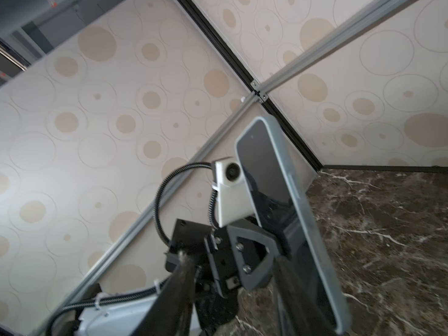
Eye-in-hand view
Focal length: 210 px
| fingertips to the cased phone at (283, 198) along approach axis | 0.062 meters |
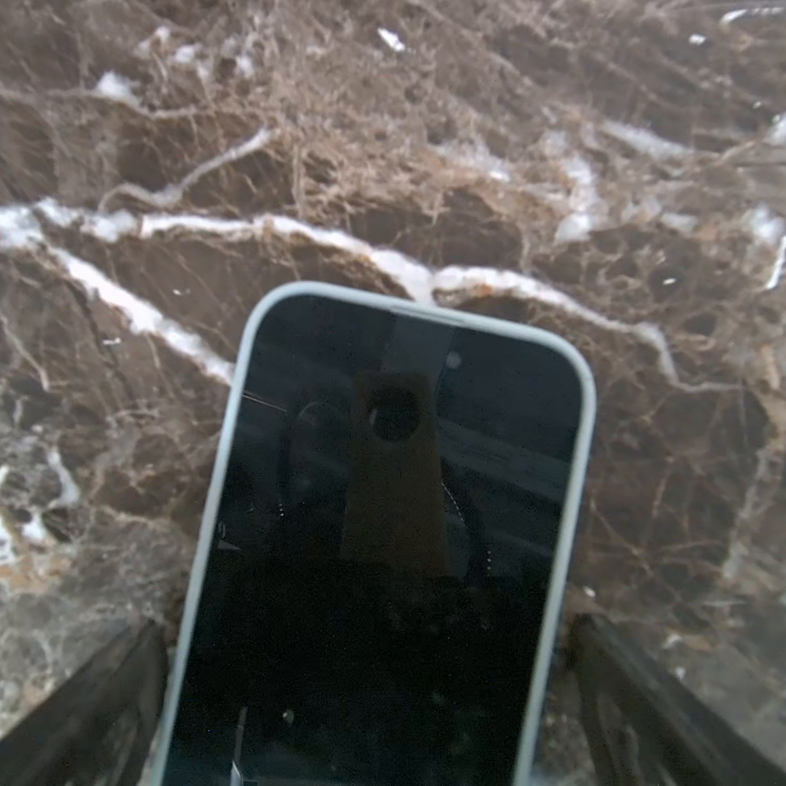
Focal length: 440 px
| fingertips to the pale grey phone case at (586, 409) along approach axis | 0.015 meters |
